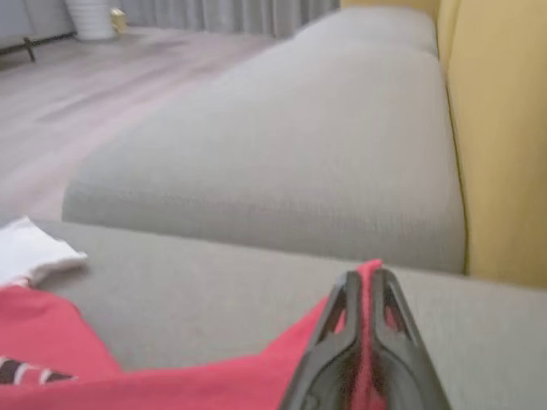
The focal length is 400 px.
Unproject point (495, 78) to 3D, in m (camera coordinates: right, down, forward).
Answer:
(0.298, -0.175, 0.506)

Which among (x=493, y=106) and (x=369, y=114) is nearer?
(x=493, y=106)

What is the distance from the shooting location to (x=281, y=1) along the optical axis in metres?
3.48

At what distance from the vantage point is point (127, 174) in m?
0.58

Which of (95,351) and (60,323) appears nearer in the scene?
(95,351)

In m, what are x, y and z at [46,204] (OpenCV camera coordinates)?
(-0.614, 0.006, 1.242)

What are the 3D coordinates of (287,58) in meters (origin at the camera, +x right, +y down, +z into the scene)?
(0.042, -0.371, 1.072)

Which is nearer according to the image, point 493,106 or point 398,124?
point 493,106

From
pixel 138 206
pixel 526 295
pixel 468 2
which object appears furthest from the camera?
pixel 468 2

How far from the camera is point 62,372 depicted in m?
0.23

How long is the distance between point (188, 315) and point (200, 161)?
32.2 cm

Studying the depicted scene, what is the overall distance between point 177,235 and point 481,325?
1.286 ft

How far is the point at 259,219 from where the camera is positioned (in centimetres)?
51.0

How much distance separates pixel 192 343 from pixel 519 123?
36.1 cm

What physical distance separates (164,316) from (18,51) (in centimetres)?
332.2

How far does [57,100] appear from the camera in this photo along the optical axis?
6.844 feet

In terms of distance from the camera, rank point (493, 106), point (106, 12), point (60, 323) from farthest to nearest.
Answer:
point (106, 12) → point (493, 106) → point (60, 323)

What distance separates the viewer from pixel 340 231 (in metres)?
0.48

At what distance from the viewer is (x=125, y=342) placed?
0.27 metres

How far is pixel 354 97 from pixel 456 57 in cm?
43.4

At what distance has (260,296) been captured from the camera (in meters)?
0.31

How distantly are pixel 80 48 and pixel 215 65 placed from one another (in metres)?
1.08

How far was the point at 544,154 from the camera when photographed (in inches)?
13.22
